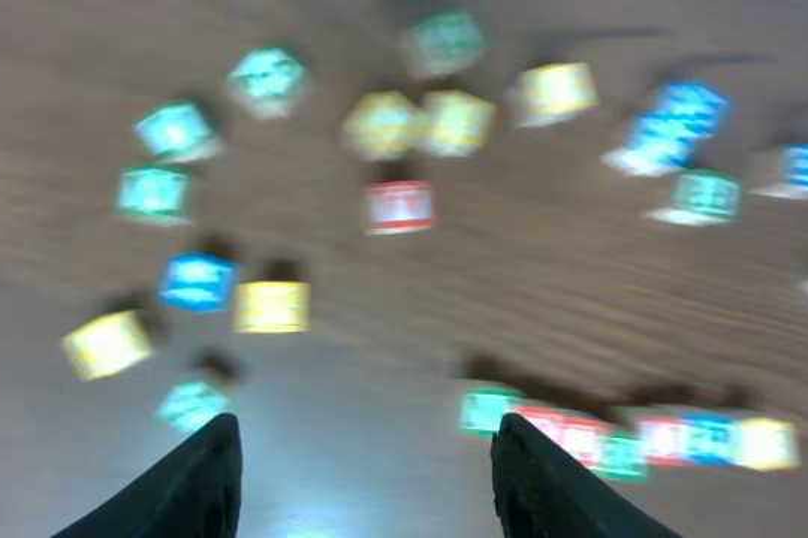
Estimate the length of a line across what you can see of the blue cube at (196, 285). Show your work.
Physical size ~ 3.4 cm
Edges: (189, 310), (206, 255)
Apparent size = sqrt((206 - 189)**2 + (310 - 255)**2) = 58 px
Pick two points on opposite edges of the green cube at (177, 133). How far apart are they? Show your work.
Physical size ~ 3.6 cm
Edges: (161, 106), (193, 159)
Apparent size = sqrt((193 - 161)**2 + (159 - 106)**2) = 62 px
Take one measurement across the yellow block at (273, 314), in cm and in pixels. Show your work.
Physical size ~ 3.0 cm
Edges: (273, 283), (273, 332)
Apparent size = 332 - 283 = 49 px
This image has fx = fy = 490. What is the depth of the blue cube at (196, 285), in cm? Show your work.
Distance from the camera = focal length * physical size / apparent size = 490 * 3.4 / 58 = 28.7 cm
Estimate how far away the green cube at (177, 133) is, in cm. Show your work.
Distance from the camera = focal length * physical size / apparent size = 490 * 3.6 / 62 = 28.5 cm
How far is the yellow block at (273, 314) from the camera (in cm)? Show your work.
Distance from the camera = focal length * physical size / apparent size = 490 * 3.0 / 49 = 30.0 cm
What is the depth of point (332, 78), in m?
0.336
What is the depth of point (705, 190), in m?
0.326
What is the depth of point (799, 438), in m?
0.357
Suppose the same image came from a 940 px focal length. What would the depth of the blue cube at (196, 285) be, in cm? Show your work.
Distance from the camera = focal length * physical size / apparent size = 940 * 3.4 / 58 = 55.1 cm
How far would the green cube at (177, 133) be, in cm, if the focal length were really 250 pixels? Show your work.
Distance from the camera = focal length * physical size / apparent size = 250 * 3.6 / 62 = 14.5 cm
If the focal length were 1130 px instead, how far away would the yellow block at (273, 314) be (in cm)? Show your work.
Distance from the camera = focal length * physical size / apparent size = 1130 * 3.0 / 49 = 69.2 cm
